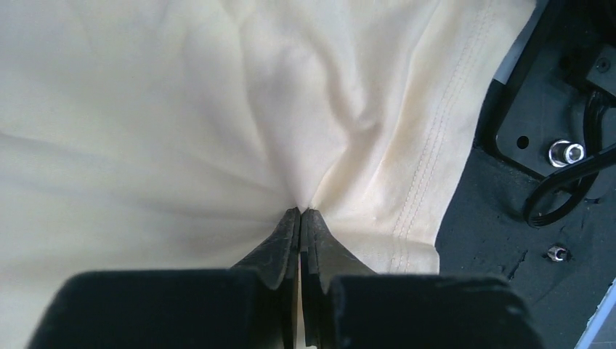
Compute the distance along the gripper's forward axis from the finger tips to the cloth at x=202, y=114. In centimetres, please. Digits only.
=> 2.8
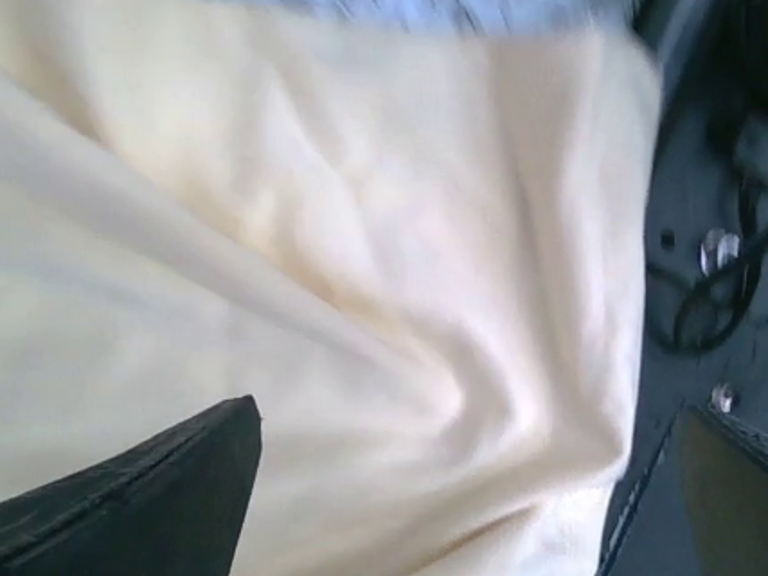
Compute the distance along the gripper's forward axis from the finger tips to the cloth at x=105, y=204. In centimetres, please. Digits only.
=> 8.2
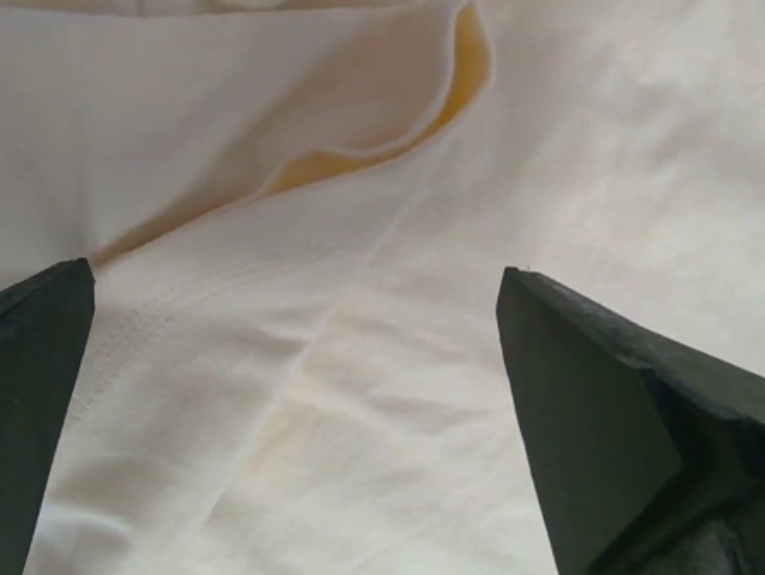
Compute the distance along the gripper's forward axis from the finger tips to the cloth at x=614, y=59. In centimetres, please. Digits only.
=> 4.4
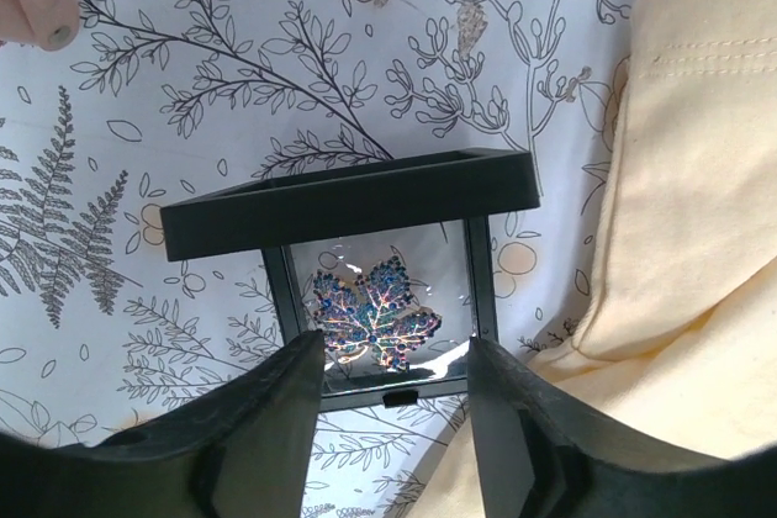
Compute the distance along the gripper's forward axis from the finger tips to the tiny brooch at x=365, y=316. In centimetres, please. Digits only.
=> 2.2
